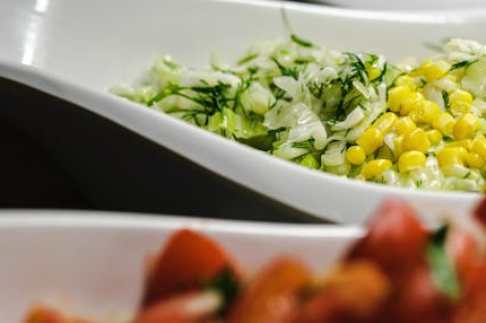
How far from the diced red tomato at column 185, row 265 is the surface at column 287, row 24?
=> About 14.3 cm, straight-line.
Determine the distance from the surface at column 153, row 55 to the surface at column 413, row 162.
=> Roughly 10.2 cm.
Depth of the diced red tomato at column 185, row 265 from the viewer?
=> Maybe 53.2 cm.
